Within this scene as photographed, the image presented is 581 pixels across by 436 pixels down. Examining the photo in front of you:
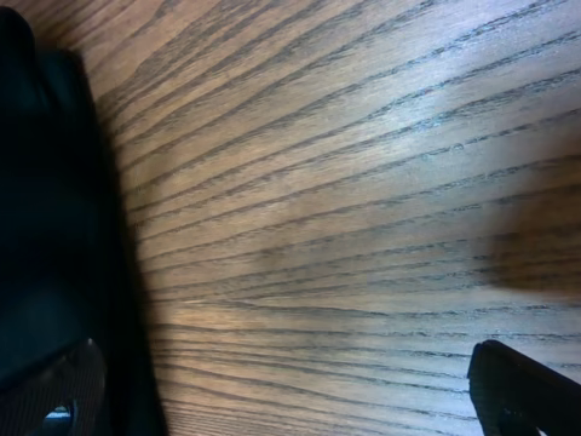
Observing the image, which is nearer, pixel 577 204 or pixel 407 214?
pixel 577 204

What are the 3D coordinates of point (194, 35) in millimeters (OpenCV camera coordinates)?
(-35, -66, 141)

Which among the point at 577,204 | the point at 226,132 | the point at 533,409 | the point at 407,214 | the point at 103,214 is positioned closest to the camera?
the point at 533,409

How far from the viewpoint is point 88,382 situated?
0.09 metres

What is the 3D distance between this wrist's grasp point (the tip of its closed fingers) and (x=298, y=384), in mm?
69

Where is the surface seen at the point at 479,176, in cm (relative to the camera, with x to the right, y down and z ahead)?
(5.3, -1.2, 11.0)

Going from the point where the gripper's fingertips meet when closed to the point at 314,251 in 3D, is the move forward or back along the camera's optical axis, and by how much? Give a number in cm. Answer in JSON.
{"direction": "forward", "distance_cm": 4.4}

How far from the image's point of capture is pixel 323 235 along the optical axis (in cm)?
13.6

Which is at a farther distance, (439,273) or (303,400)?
(303,400)

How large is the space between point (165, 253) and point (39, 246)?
0.160 feet

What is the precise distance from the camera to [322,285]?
14.1 centimetres

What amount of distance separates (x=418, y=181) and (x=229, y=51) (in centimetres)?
7.8

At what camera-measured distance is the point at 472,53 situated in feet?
0.34

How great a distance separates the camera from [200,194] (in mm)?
157

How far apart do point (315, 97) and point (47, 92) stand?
11.4cm

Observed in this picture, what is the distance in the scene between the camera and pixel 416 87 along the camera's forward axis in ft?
0.37

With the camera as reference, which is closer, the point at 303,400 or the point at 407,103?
the point at 407,103

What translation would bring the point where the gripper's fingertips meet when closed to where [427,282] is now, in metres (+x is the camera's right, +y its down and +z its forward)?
(0.044, -0.014, 0.028)

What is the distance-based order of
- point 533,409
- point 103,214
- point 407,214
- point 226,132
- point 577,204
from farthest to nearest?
point 103,214 > point 226,132 > point 407,214 > point 577,204 > point 533,409

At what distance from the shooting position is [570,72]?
9.5 centimetres

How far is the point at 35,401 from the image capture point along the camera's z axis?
0.07m

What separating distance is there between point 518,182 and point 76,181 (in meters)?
0.16

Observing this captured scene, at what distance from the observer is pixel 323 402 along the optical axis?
153mm

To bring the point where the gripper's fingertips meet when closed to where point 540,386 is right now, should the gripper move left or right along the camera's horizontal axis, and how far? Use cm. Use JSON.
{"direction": "right", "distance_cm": 4.6}

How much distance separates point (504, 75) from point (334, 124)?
0.158 feet

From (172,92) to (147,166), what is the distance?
0.03 m

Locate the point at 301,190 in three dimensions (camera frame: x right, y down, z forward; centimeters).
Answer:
(0.4, -0.9, 13.6)
